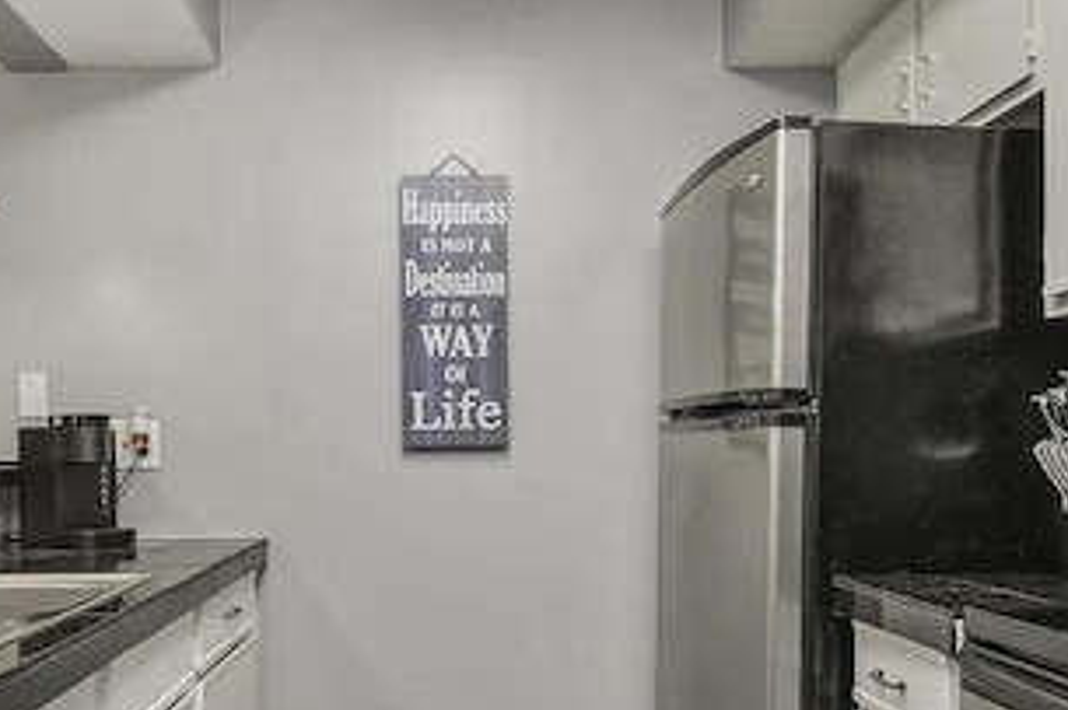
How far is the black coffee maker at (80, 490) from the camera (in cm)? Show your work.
Endpoints: (73, 414), (73, 548)
Actual size ≈ 29.9 cm
Size in the image = 548 − 414 = 134 px
Focal length ≈ 1210 px
Distance = focal length × actual size / size in the image = 1210 × 29.9 / 134 = 270.0 cm
